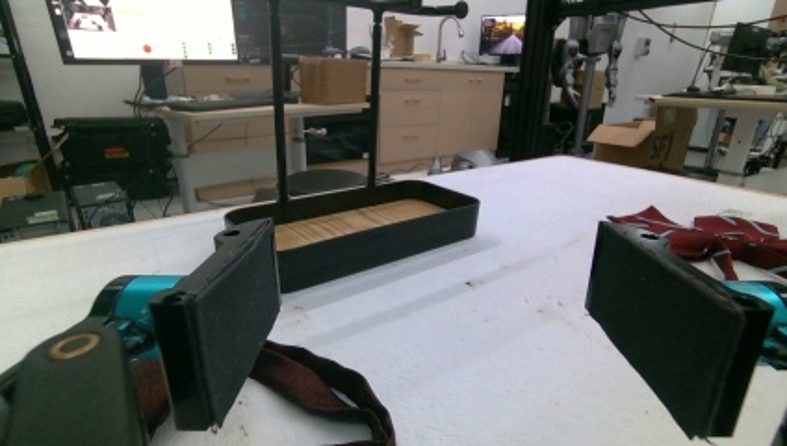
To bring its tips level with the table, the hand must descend 9 cm.
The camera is 13 cm above the table.
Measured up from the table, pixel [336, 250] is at 2 cm.
